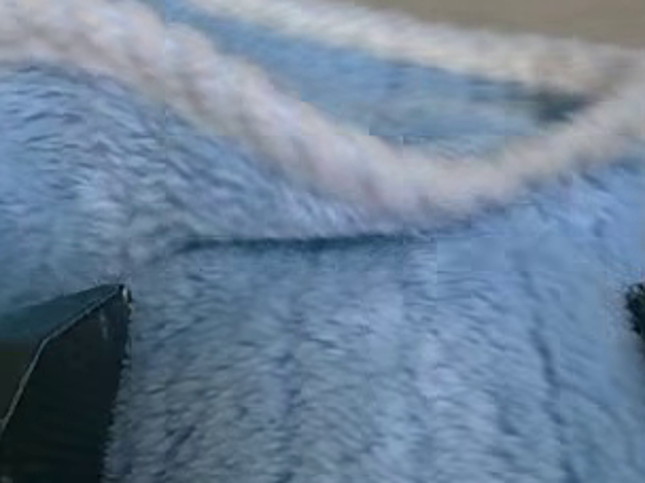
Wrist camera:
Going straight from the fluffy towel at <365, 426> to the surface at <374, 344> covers 1.0 centimetres.
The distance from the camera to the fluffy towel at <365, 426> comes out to 8.6 centimetres.
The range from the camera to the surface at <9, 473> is 6.5 centimetres.
